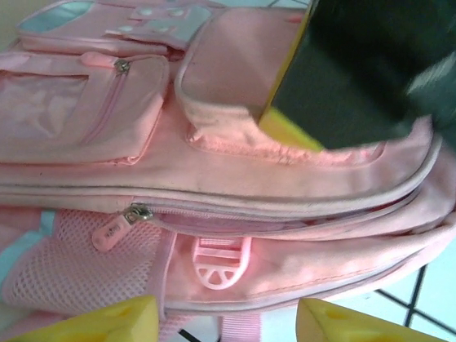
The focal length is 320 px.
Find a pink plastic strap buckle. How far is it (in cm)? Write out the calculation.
Position in the image: (219, 261)
Edges: (192, 264), (248, 264)
Apparent size = 248 - 192 = 56 px
Real size ~ 3.0 cm
Distance from the camera = focal length * real size / apparent size = 320 * 3.0 / 56 = 17.1 cm
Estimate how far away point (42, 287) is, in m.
0.170
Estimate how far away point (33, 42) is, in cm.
27.8
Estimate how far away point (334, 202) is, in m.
0.166
